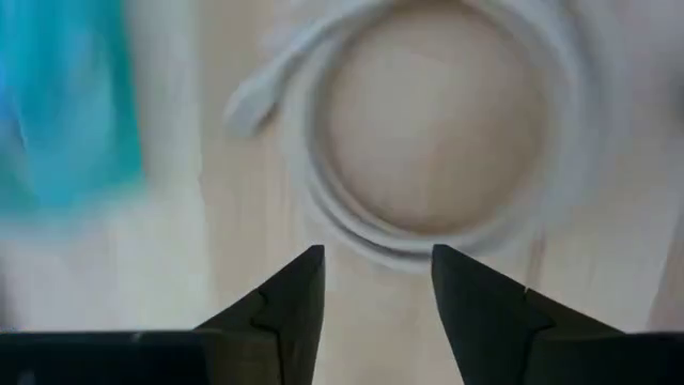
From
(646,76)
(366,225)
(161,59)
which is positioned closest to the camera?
(646,76)

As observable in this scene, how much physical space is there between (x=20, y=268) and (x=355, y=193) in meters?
0.411

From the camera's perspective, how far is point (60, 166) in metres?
0.182

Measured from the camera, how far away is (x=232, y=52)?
18.9 cm

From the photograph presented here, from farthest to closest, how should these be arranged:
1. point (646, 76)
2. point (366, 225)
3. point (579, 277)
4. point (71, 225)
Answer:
point (71, 225) > point (366, 225) > point (579, 277) > point (646, 76)

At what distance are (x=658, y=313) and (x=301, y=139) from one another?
0.576 ft

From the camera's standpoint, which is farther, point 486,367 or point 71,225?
point 71,225

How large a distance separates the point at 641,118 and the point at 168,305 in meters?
0.317

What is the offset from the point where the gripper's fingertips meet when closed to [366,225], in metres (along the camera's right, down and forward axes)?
(0.001, -0.004, 0.074)

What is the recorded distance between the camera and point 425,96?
0.153m

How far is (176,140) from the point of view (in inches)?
8.82

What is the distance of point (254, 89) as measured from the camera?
0.189 meters

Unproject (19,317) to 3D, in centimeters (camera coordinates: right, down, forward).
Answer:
(-37.8, 14.0, 39.9)

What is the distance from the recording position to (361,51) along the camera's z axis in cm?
16.0

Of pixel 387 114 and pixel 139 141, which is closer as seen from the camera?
pixel 387 114

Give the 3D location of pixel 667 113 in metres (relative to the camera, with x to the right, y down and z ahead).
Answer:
(0.114, -0.029, 0.121)

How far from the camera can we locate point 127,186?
21.9 centimetres

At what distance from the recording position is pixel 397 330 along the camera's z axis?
19.4 centimetres

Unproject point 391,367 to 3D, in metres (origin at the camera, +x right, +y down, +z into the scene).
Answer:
(0.028, 0.100, 0.202)

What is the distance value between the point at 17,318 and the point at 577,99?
22.44 inches

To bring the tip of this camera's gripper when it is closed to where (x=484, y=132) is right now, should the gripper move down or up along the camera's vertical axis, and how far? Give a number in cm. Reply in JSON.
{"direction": "up", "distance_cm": 4.7}

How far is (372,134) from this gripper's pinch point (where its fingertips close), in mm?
77

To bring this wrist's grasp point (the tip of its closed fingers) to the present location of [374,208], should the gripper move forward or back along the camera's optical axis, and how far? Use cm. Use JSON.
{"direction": "forward", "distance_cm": 6.9}

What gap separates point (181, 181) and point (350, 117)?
13.2cm

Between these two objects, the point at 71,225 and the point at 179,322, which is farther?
the point at 71,225

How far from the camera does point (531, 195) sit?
14.6 centimetres

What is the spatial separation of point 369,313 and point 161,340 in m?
0.174
